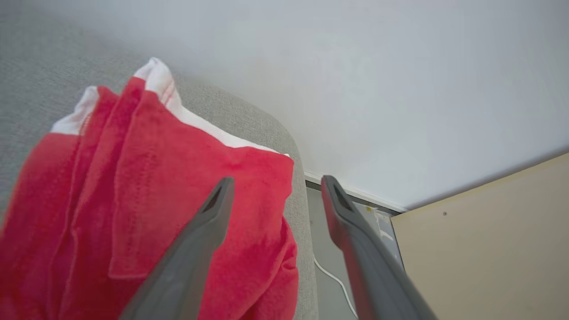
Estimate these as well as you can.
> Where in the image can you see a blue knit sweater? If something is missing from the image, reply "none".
none
